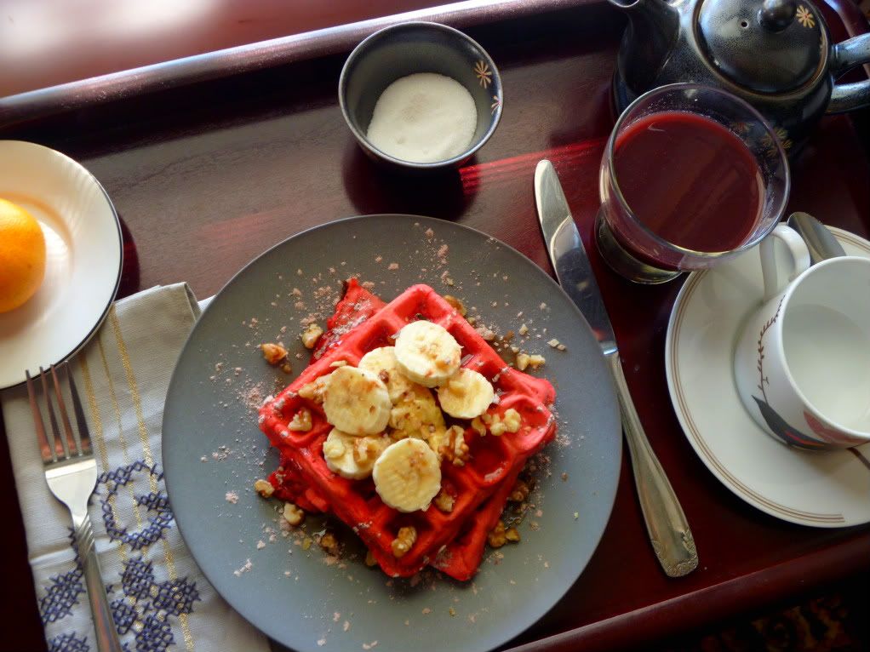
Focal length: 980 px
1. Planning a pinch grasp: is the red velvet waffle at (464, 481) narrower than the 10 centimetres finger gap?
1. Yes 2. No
2.
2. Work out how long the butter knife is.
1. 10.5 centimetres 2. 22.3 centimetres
2.
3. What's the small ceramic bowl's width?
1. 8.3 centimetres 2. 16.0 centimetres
1.
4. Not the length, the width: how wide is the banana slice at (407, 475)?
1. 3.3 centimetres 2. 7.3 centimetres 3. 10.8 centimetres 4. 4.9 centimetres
1.
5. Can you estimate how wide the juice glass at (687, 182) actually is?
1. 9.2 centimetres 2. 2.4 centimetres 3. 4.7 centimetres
1.
